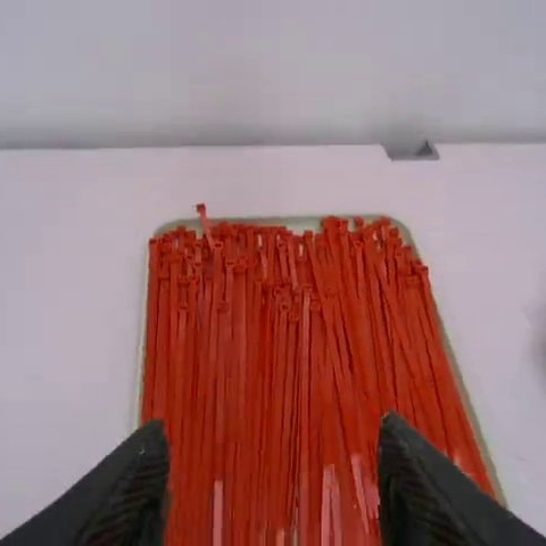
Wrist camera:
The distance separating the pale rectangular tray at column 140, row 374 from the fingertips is 28 cm.
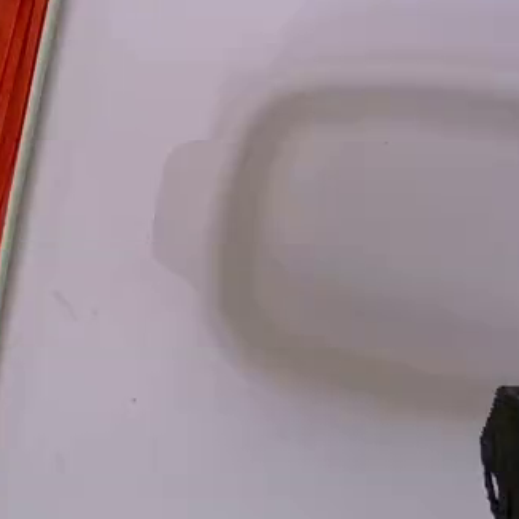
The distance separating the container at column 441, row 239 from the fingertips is 22 cm.
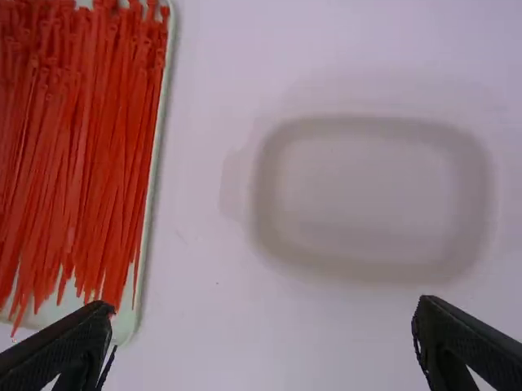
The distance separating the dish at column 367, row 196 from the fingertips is 22 cm.
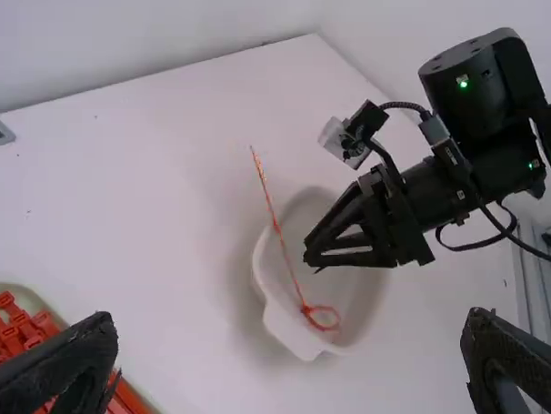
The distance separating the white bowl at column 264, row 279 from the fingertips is 22 cm.
